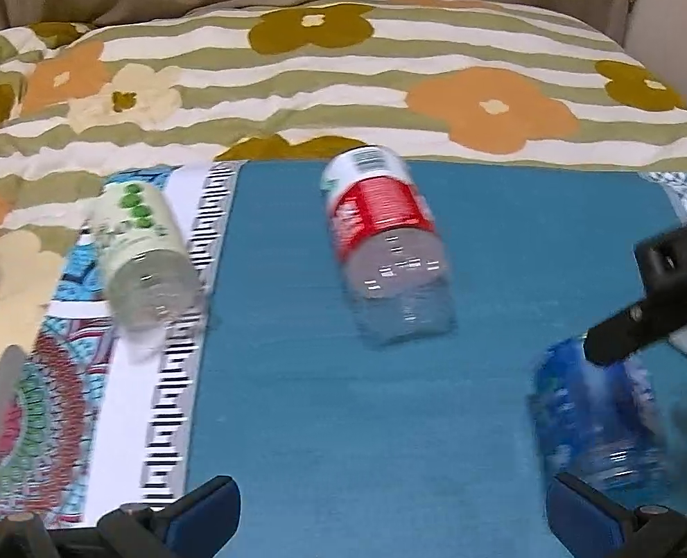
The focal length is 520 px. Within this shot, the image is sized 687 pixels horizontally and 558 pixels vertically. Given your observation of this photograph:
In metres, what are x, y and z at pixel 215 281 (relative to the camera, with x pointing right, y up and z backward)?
(-0.088, 0.000, -0.352)

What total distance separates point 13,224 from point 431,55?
2.633 feet

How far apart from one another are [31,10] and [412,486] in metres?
1.598

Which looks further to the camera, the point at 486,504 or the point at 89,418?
the point at 89,418

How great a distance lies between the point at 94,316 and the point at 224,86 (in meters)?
0.696

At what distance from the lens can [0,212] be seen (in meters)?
0.743

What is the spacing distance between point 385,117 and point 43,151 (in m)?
0.610

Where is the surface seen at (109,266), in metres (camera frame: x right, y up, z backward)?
(-0.141, 0.012, -0.290)

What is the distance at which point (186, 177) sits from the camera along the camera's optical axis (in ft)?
1.413

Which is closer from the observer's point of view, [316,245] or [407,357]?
[407,357]

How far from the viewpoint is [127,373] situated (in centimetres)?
30.6

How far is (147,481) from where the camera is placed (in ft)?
0.853

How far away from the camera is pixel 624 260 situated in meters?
0.360

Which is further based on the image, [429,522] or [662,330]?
[429,522]

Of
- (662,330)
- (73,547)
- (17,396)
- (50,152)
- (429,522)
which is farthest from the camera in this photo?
(50,152)

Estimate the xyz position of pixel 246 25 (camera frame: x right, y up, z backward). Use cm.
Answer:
(-22.3, 57.2, -104.6)

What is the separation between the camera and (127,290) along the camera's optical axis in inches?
11.41

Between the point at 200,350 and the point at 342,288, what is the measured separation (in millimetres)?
101

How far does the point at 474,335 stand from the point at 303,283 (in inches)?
4.62

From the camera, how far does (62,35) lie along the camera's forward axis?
3.897 feet

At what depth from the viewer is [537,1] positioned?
4.277 ft

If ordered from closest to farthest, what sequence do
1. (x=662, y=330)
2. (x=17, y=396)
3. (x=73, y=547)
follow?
1. (x=73, y=547)
2. (x=662, y=330)
3. (x=17, y=396)

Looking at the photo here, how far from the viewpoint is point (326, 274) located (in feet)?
1.159
